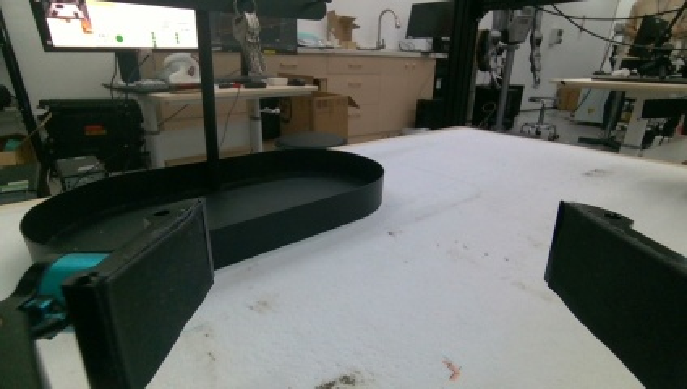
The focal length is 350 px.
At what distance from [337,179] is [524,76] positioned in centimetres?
422.5

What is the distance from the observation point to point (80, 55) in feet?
7.825

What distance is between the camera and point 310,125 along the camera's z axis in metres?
2.403

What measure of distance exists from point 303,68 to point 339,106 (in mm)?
491

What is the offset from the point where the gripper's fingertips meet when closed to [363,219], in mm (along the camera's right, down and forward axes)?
(9, 15, 206)

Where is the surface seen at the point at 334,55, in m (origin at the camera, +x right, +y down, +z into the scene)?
(-0.072, -1.103, 2.793)

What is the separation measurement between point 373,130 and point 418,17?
1.083m

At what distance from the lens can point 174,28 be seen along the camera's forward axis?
5.140ft

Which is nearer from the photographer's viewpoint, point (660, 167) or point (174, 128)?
point (660, 167)

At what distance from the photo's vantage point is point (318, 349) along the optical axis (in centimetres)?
17.6

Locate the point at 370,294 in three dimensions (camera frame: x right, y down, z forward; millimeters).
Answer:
(17, 62, 219)

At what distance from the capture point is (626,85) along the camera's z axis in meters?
1.650

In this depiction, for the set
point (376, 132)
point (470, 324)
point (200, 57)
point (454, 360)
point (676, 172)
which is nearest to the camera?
point (454, 360)

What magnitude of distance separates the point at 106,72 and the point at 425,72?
272.4cm

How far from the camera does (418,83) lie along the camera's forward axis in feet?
11.478

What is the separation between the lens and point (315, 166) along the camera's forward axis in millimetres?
432

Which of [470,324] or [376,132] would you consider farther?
[376,132]

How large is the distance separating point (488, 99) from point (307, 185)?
363.2 cm

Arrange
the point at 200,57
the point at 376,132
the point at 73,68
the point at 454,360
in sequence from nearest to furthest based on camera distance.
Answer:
the point at 454,360 < the point at 200,57 < the point at 73,68 < the point at 376,132

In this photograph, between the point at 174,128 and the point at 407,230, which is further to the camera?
the point at 174,128

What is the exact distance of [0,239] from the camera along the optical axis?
0.905 ft

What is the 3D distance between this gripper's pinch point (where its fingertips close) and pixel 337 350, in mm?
95

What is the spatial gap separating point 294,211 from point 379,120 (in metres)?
3.187

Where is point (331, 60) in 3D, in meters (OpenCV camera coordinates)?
(-0.098, -1.062, 2.787)

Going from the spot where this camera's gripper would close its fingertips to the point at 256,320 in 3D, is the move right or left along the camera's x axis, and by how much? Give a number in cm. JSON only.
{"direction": "left", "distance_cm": 5.8}

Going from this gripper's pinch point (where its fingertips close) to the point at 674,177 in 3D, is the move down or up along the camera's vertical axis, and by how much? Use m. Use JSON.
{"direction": "up", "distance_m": 0.031}

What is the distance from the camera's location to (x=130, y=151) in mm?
2273
